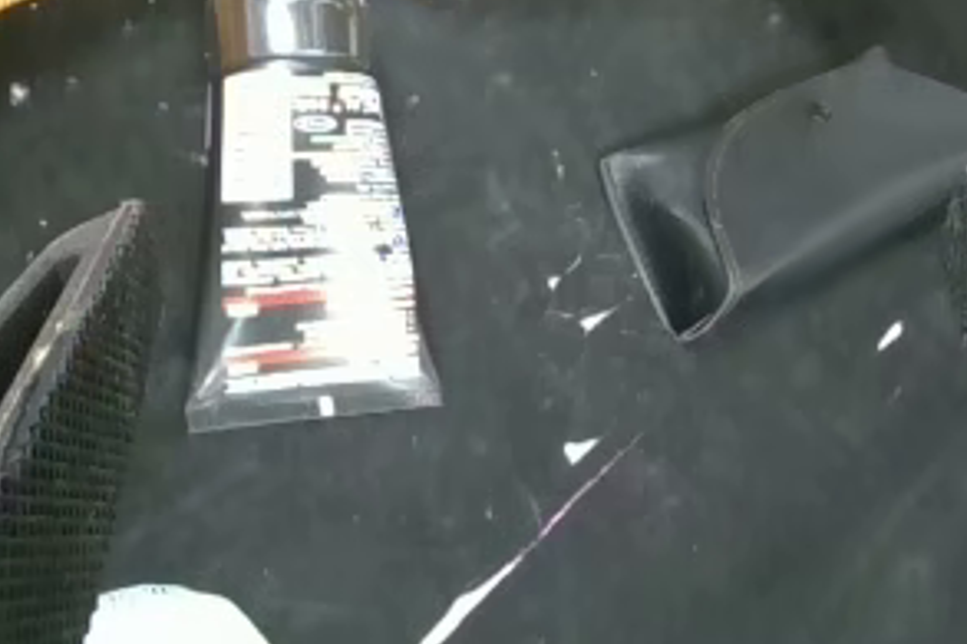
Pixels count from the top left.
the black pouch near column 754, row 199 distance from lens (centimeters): 37.8
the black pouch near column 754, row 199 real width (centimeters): 6.5
